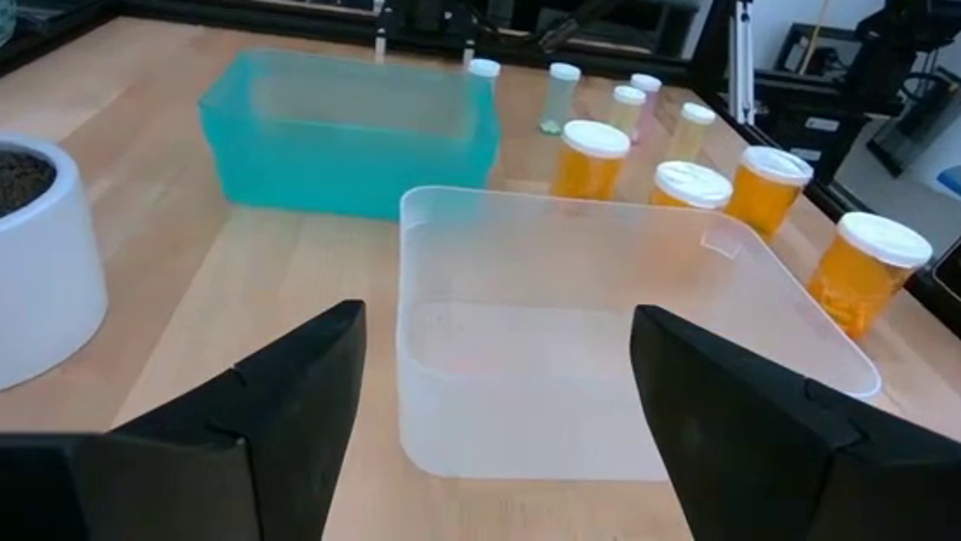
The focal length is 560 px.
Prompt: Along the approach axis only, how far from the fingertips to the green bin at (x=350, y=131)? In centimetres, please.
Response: 24.7 centimetres

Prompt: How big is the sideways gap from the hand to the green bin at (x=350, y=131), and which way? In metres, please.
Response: Left: 0.072 metres

